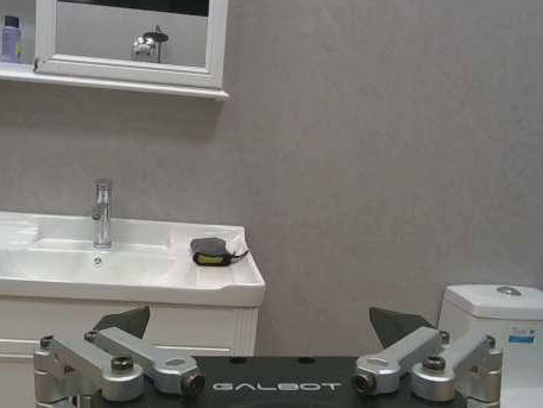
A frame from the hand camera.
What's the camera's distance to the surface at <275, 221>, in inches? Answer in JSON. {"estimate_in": 55.6}
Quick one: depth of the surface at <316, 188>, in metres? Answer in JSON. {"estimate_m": 1.419}
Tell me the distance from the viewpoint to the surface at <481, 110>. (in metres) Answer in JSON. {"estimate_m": 1.474}
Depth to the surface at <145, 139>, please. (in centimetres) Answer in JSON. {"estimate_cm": 130.6}
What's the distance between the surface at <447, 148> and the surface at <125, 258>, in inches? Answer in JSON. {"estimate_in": 40.1}
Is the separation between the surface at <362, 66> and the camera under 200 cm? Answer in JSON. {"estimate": true}
